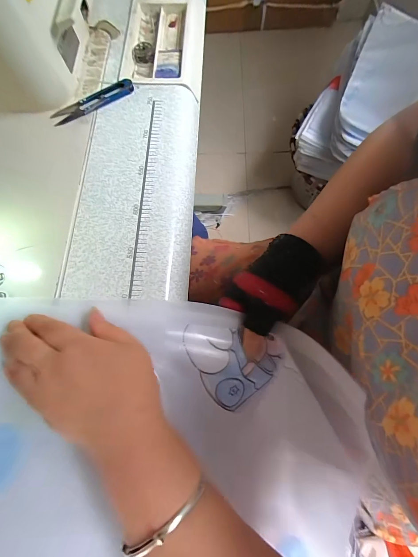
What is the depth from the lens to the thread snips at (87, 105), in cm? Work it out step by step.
Edges: (50, 118), (131, 80)
True size parallel to the image plane ≈ 10.8 cm
Size in the image = √((131 − 50)² + (118 − 80)²) = 89 px
Focal length ≈ 280 px
Depth = focal length × true size ÷ size in the image = 280 × 10.8 ÷ 89 = 34.0 cm
